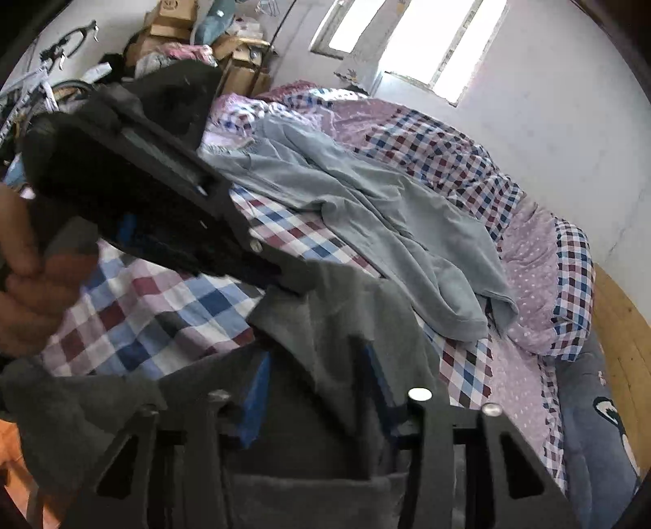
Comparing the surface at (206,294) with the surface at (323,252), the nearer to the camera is the surface at (206,294).
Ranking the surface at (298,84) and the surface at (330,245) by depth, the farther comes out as the surface at (298,84).
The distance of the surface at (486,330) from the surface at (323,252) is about 0.298 m.
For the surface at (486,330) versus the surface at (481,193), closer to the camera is the surface at (486,330).
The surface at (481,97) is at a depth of 0.776 m.
